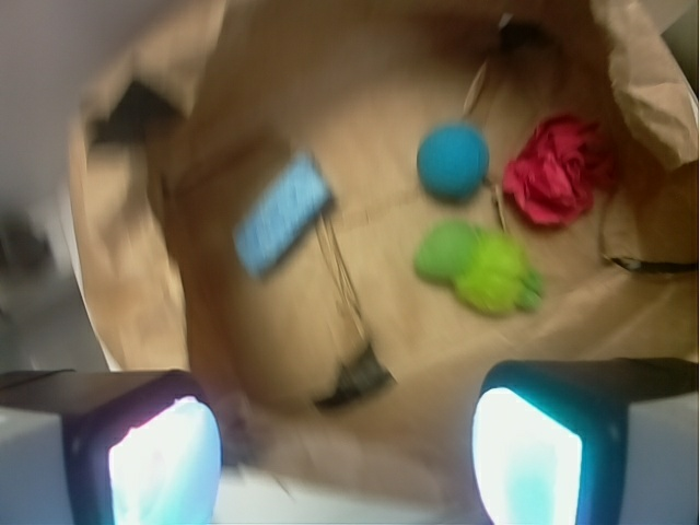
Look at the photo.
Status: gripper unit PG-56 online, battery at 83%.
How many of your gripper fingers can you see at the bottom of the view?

Two fingers.

Which sits further from the lens, the spot at pixel column 23, row 241 or the spot at pixel column 639, row 278?

The spot at pixel column 23, row 241

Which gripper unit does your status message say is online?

The gripper unit online is PG-56.

What's the z-distance of the green fuzzy toy at column 482, row 267 from the camera?

191 millimetres

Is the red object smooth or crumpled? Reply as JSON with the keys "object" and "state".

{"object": "red object", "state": "crumpled"}

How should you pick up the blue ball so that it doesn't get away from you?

Centre it between the fingers; it may roll.

Find the distance between the green fuzzy toy at column 482, row 267 and the spot at pixel column 639, row 278.

94 millimetres

Under 410 millimetres from the camera, the spot at pixel column 382, row 168?

Yes

